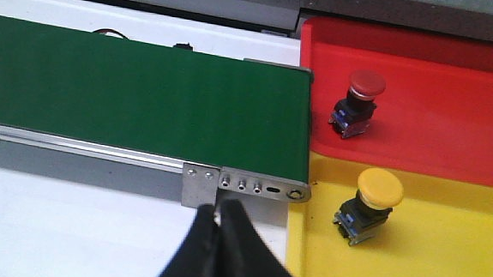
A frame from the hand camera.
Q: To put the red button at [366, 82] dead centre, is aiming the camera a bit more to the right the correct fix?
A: yes
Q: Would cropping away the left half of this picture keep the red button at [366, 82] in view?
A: yes
